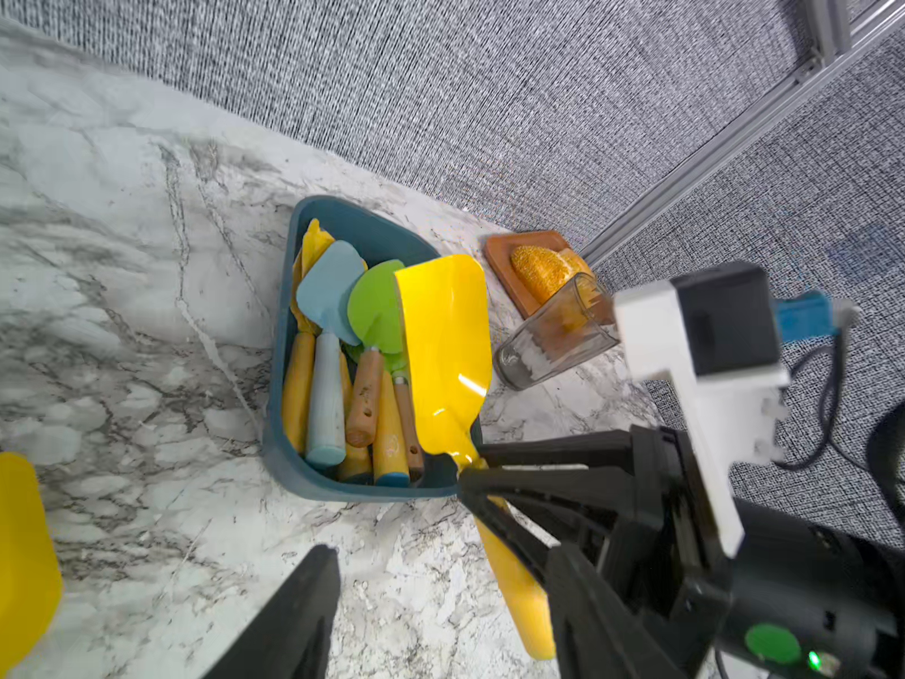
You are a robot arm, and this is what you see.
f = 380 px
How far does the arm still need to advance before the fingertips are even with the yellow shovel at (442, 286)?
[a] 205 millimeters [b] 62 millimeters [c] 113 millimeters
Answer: [c]
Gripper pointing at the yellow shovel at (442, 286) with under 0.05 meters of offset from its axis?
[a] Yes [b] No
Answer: [a]
